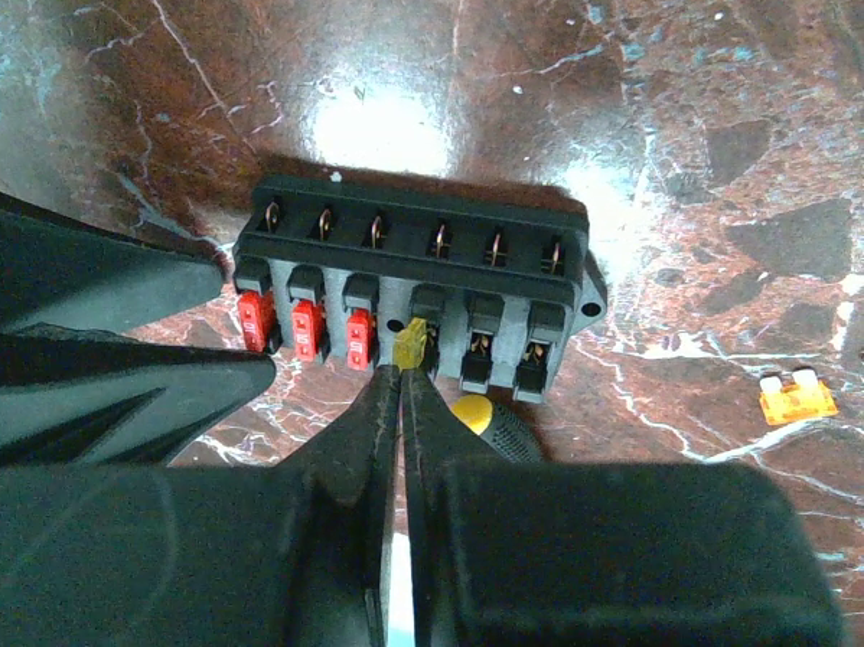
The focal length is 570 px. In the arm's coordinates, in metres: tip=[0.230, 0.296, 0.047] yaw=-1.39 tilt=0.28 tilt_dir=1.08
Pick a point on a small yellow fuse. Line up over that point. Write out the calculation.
Small yellow fuse: pixel (406, 342)
Going straight down, the gripper lands at: (396, 341)
Error right in the picture ≈ 0.005 m
Error up in the picture ≈ 0.009 m
Picture right, in the arm's axes = (cos(yaw), sin(yaw)) = (cos(-1.39), sin(-1.39)) = (0.180, -0.984)
Picture up, in the arm's axes = (-sin(yaw), cos(yaw)) = (0.984, 0.180)
Move = error right × picture right + error up × picture up = 0.005 × (0.180, -0.984) + 0.009 × (0.984, 0.180) = (0.010, -0.003) m
Goal = tip + move = (0.230, 0.296) + (0.010, -0.003) = (0.240, 0.293) m
Length of the move = √(0.010² + (-0.003)²) = 0.010 m
Lined up before moving (within 0.02 m)? 0.010 < 0.02, so yes
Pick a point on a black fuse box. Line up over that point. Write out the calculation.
Black fuse box: pixel (417, 264)
Going straight down, the gripper lands at: (396, 341)
Error right in the picture ≈ 0.005 m
Error up in the picture ≈ 0.024 m
Picture right, in the arm's axes = (cos(yaw), sin(yaw)) = (cos(-1.39), sin(-1.39)) = (0.180, -0.984)
Picture up, in the arm's axes = (-sin(yaw), cos(yaw)) = (0.984, 0.180)
Move = error right × picture right + error up × picture up = 0.005 × (0.180, -0.984) + 0.024 × (0.984, 0.180) = (0.025, -0.001) m
Goal = tip + move = (0.230, 0.296) + (0.025, -0.001) = (0.255, 0.295) m
Length of the move = √(0.025² + (-0.001)²) = 0.025 m
Lined up before moving (within 0.02 m)? 0.025 ≥ 0.02, so no
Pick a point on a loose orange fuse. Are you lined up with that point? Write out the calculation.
Loose orange fuse: pixel (799, 398)
Going straight down, the gripper lands at: (396, 341)
Error right in the picture ≈ 0.120 m
Error up in the picture ≈ -0.022 m
Picture right, in the arm's axes = (cos(yaw), sin(yaw)) = (cos(-1.39), sin(-1.39)) = (0.180, -0.984)
Picture up, in the arm's axes = (-sin(yaw), cos(yaw)) = (0.984, 0.180)
Move = error right × picture right + error up × picture up = 0.120 × (0.180, -0.984) + (-0.022) × (0.984, 0.180) = (0.000, -0.122) m
Goal = tip + move = (0.230, 0.296) + (0.000, -0.122) = (0.230, 0.174) m
Length of the move = √(0.000² + (-0.122)²) = 0.122 m
Lined up (within 0.02 m)? 0.122 ≥ 0.02, so no
